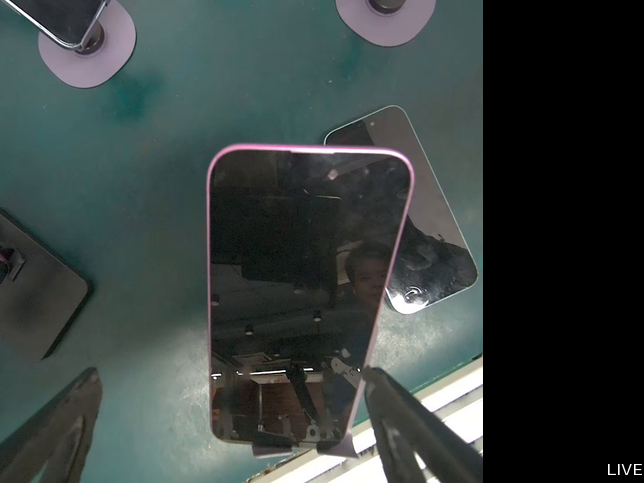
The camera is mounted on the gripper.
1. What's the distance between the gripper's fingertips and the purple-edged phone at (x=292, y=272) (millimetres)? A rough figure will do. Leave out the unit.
45
